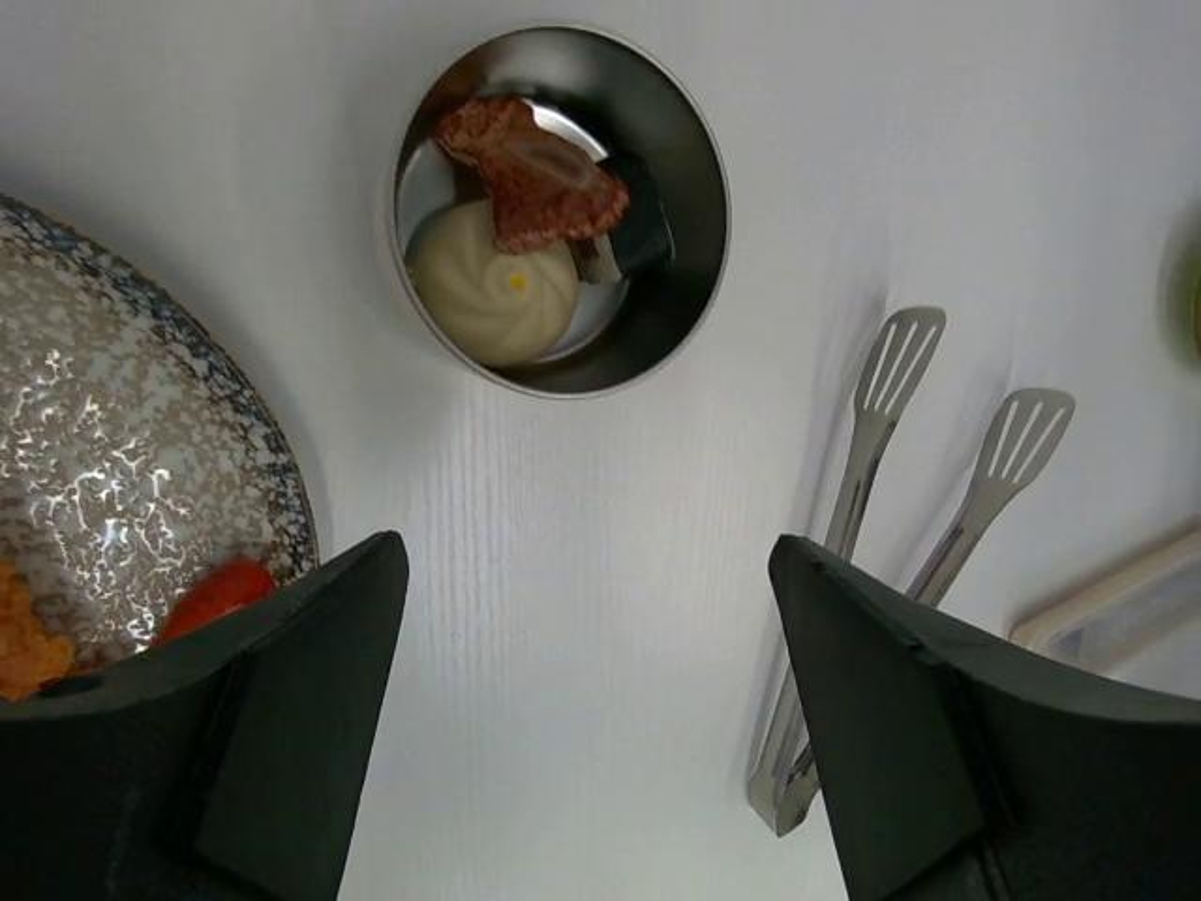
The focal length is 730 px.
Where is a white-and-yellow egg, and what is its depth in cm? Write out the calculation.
Position in the image: (492, 286)
Edges: (414, 244), (567, 327)
Span in pixels = √((567 - 414)² + (327 - 244)²) = 174 px
True span ≈ 6.1 cm
Depth = focal length × true span / span in pixels = 730 × 6.1 / 174 = 25.6 cm
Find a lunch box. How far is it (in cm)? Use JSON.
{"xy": [638, 320], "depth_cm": 28.3}
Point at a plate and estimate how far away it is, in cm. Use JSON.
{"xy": [132, 413], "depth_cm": 24.1}
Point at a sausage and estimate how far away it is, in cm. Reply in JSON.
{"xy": [226, 592], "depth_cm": 23.9}
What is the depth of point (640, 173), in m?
0.252
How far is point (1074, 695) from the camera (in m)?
0.069
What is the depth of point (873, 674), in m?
0.098
